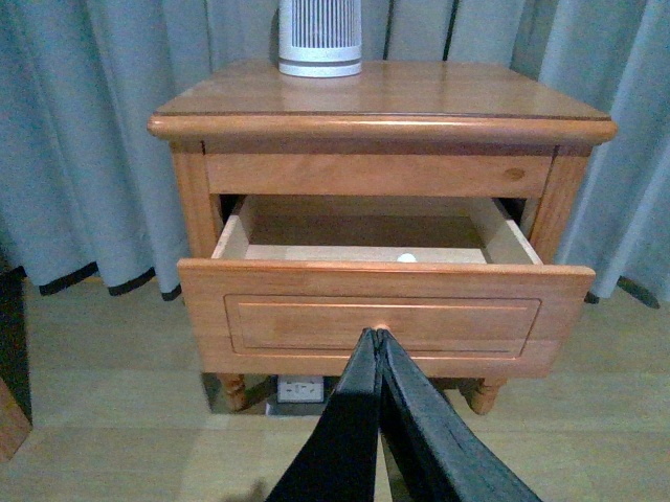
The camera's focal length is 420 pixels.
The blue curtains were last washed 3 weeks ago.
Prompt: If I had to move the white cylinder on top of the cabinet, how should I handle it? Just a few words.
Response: Keep upright, use both hands.

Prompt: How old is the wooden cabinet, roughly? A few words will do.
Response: Can't tell from the photo.

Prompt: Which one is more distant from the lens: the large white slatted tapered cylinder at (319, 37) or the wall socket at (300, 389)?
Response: The wall socket

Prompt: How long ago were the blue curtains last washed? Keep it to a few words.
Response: 3 weeks ago

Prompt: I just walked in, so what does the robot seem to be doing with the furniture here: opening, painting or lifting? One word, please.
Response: Opening

